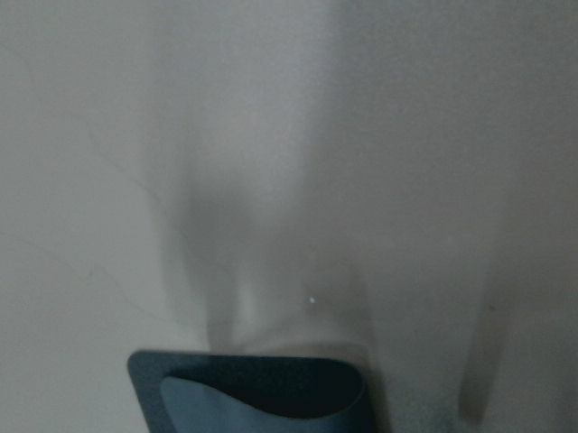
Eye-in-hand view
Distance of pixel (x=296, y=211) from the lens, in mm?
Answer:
132mm.
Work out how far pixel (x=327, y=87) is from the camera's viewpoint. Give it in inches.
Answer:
4.6in.
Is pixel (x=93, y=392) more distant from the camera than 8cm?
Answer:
Yes.
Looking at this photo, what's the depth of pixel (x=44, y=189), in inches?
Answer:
6.2in.
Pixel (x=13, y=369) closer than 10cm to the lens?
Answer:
No.
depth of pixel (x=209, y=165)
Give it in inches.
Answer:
5.3in.
